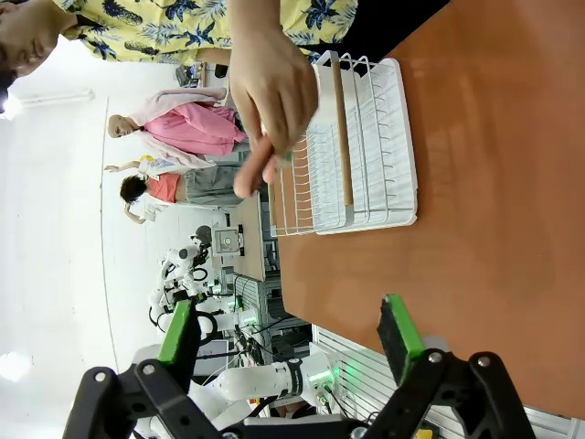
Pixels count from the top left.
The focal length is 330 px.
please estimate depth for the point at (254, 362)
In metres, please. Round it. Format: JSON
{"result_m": 2.2}
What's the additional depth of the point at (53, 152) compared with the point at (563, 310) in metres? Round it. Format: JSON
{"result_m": 4.1}
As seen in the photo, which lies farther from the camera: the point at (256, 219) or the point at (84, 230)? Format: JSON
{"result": "point at (84, 230)"}
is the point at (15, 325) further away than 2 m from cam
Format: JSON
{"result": true}
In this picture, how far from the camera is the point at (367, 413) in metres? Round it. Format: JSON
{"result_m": 0.8}
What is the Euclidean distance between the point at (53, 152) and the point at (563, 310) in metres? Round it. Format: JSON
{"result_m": 6.0}
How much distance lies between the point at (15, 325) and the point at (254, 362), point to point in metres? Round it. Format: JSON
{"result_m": 4.2}
